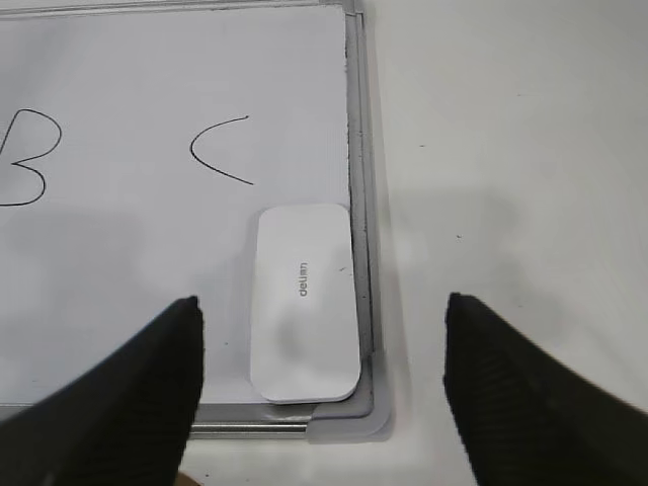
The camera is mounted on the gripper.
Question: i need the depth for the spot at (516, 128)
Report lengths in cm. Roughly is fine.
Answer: The spot at (516, 128) sits about 40 centimetres away.

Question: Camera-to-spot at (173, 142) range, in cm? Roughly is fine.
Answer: About 41 centimetres from the camera.

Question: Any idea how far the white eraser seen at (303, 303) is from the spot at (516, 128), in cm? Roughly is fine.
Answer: Roughly 24 centimetres.

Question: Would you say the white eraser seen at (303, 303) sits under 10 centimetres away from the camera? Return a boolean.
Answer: false

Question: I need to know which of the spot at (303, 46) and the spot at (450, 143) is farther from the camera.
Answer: That's the spot at (303, 46).

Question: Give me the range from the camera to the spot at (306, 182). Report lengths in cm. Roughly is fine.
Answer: Its depth is about 38 centimetres.

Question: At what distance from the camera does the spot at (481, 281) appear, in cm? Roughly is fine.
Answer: The depth is 33 centimetres.

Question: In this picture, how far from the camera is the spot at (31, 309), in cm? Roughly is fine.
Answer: 33 centimetres from the camera.

